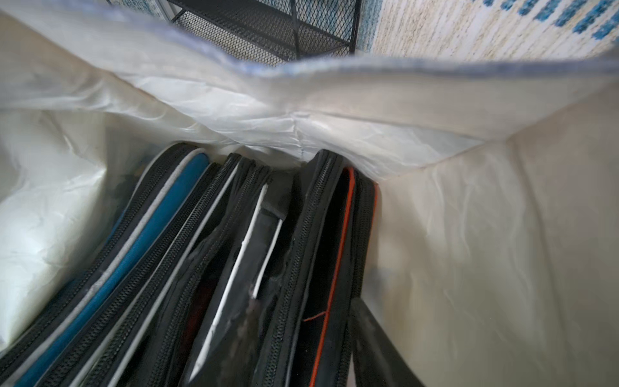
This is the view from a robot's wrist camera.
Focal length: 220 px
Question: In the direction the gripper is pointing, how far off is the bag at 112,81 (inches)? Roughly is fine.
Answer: Around 2 inches

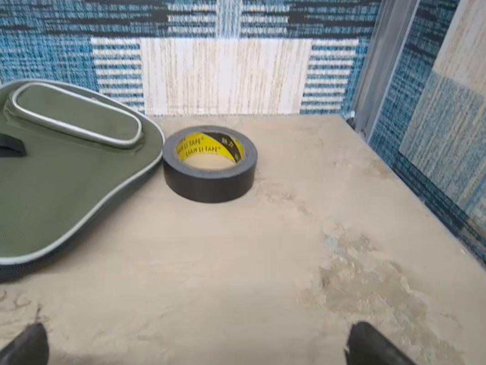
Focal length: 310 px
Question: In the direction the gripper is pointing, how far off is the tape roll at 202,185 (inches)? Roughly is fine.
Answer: Around 8 inches

